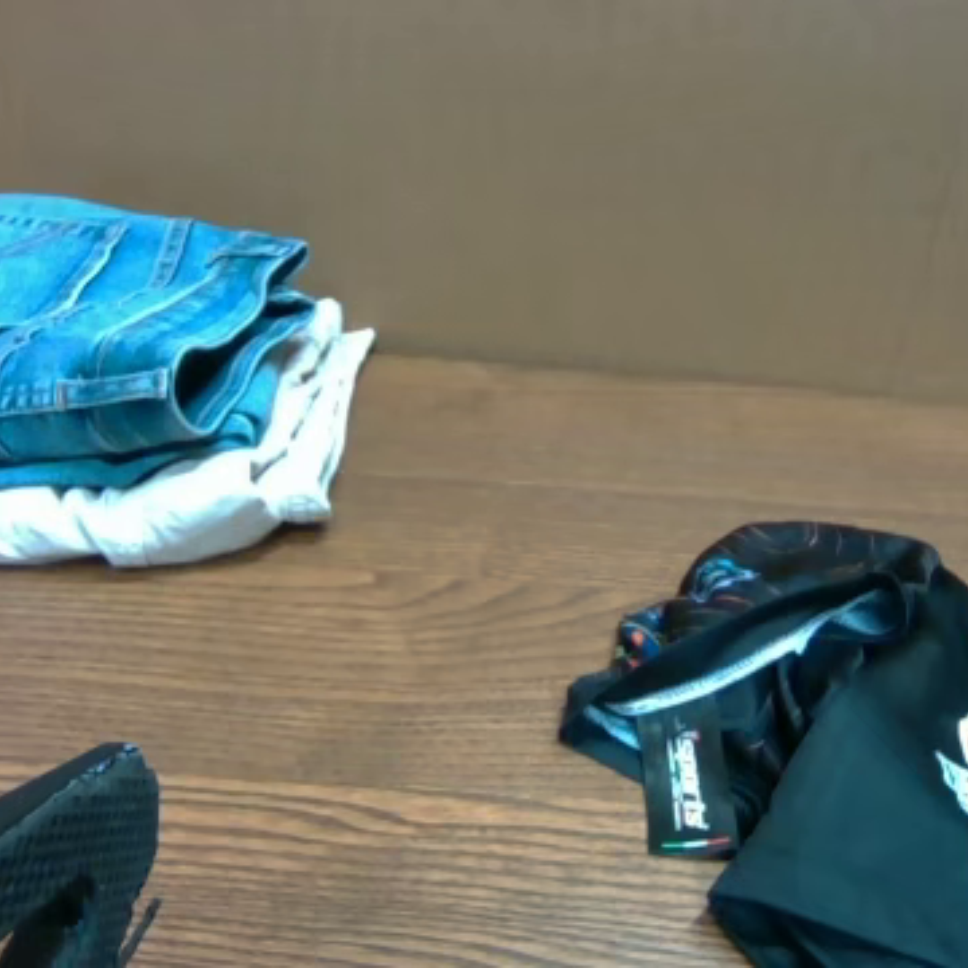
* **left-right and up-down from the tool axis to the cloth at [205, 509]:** 160 millimetres to the left, then 102 millimetres down.
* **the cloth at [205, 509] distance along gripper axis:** 262 millimetres.
